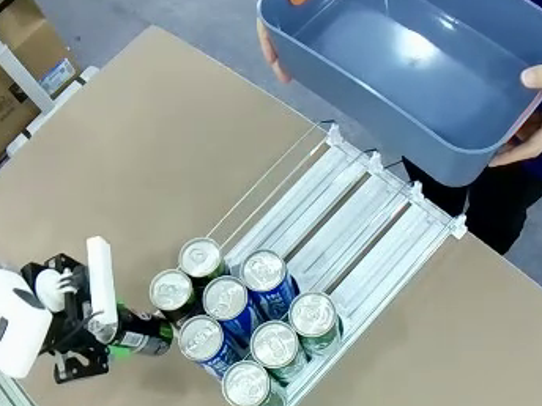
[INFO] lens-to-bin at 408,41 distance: 63.1 cm
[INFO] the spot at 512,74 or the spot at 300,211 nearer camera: the spot at 512,74
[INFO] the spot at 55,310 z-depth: 48.5 cm
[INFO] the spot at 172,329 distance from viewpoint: 69.4 cm
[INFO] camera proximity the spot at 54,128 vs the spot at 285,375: the spot at 285,375
